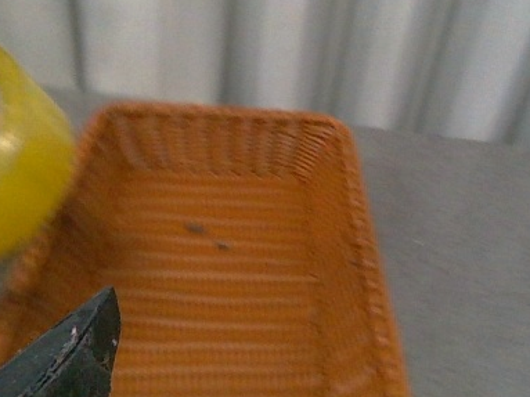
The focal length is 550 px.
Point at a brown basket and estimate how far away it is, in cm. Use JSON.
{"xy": [222, 217], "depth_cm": 49.5}
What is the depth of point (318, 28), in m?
0.632
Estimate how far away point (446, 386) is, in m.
0.396
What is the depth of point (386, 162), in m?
0.633
